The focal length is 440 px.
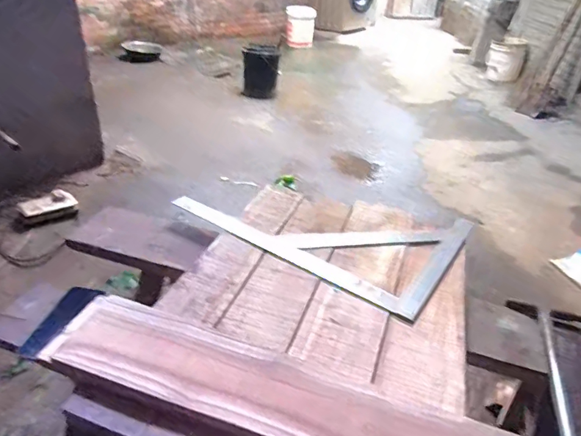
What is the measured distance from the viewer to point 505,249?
1.862 meters

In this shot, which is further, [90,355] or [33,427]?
[33,427]

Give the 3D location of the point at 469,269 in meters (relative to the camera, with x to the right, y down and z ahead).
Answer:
(0.713, 0.206, 1.730)

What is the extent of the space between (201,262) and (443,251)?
0.510m

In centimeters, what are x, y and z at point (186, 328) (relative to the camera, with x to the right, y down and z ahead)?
(-16.0, 17.1, 68.1)

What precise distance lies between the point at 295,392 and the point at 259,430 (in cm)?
7.0

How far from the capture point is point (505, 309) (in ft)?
2.796

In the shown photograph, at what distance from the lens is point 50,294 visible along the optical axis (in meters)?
0.795

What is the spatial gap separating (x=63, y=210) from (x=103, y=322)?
49.45 inches

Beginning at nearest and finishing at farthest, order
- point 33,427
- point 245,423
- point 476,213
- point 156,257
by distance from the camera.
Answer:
point 245,423 < point 156,257 < point 33,427 < point 476,213

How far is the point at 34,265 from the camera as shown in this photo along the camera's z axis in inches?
59.34

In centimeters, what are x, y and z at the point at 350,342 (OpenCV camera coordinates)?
(9.7, 20.2, 71.0)

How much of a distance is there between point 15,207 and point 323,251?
140.0cm

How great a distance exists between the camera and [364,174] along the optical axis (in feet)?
8.019

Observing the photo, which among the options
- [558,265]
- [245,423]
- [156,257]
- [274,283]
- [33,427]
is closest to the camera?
[245,423]

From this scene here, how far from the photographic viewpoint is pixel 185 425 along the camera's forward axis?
587 mm

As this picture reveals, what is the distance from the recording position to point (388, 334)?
0.732m

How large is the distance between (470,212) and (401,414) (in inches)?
65.61

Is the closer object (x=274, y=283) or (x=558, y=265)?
(x=274, y=283)

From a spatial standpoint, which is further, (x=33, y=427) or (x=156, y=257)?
(x=33, y=427)

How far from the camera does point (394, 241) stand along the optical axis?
0.964m

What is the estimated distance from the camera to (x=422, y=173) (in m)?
2.448

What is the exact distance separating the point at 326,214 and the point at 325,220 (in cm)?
2.2
